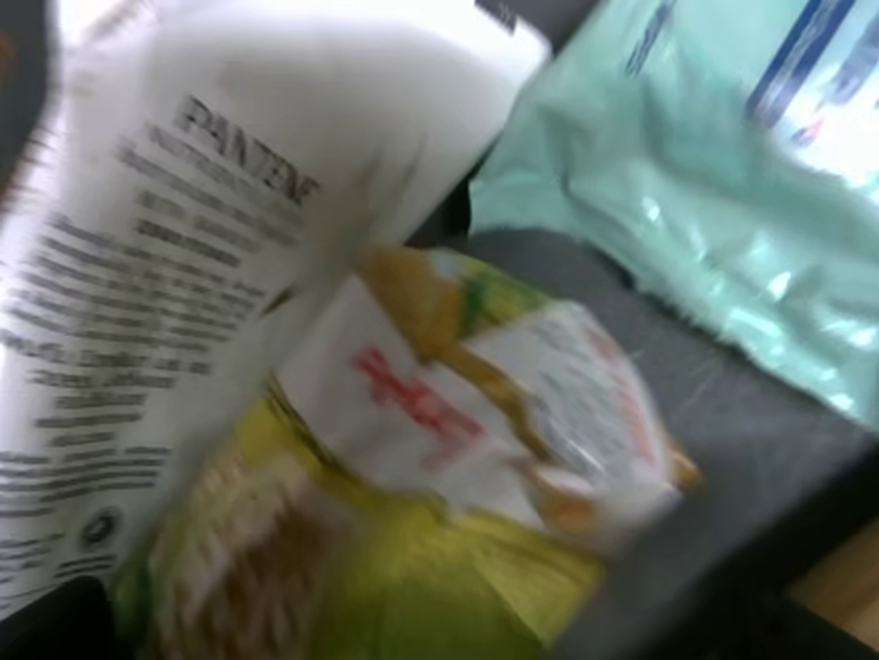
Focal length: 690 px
Question: 1 cm forward along the gripper axis — would that still leave it short of the teal wipes pack located at (804, 150)?
Answer: yes

Question: Can you confirm the teal wipes pack located at (804, 150) lies to the right of the end effector?
Answer: yes

Question: how far up or down should you move the gripper, in its own frame, to line up on the teal wipes pack located at (804, 150)? Tell me briefly.
Answer: About 5.9 cm up.

